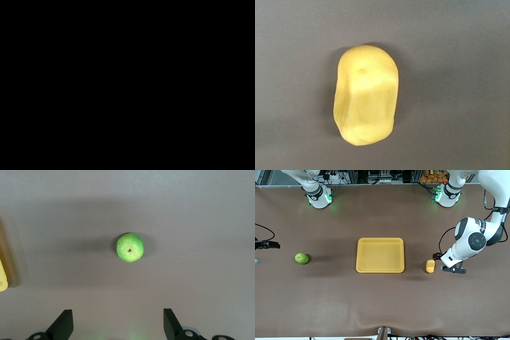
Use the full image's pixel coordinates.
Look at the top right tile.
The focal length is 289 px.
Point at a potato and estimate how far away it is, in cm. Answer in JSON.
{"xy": [366, 95], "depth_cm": 24.7}
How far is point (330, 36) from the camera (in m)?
0.277
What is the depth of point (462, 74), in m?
0.291
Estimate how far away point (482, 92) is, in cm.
29.7
